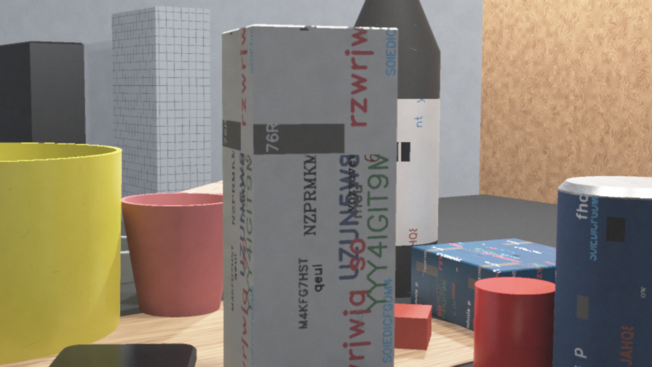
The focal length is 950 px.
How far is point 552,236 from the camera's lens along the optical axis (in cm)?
103.0

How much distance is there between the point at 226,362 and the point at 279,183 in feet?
0.401

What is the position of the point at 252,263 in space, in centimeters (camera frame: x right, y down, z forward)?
(-3.5, 3.9, 45.6)

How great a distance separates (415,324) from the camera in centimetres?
57.2

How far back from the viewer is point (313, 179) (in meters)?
0.460

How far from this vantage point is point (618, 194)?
461 mm

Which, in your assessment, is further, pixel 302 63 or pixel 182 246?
pixel 182 246

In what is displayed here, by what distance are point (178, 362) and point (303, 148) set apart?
14.5 centimetres

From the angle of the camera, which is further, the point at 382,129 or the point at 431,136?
the point at 431,136

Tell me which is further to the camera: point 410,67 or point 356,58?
point 410,67

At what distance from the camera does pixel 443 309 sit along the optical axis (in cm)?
64.8

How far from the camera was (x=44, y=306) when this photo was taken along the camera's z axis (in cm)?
55.0

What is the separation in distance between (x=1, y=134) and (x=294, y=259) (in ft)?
5.798

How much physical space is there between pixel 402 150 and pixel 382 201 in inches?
9.53

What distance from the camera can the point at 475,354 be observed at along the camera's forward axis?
0.528 meters

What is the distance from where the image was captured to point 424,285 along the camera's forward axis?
2.195 feet

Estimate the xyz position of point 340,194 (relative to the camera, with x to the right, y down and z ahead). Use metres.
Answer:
(0.007, 0.005, 0.465)
